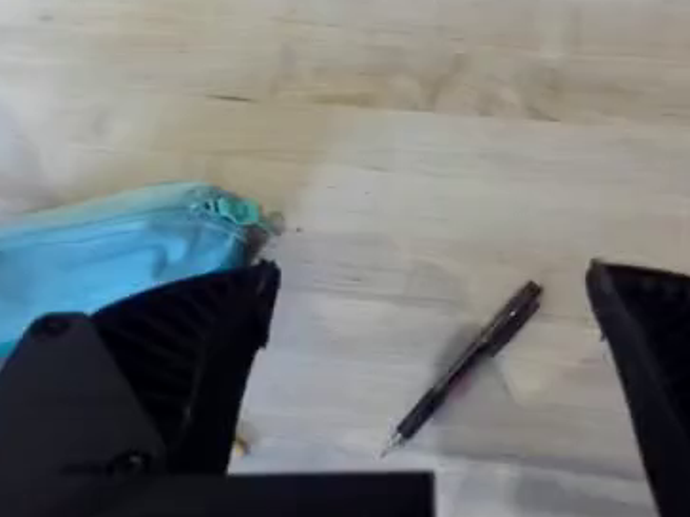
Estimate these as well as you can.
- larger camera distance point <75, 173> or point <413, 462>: Point <75, 173>.
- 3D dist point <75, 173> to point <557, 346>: 0.373 m.
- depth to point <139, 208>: 0.443 m.
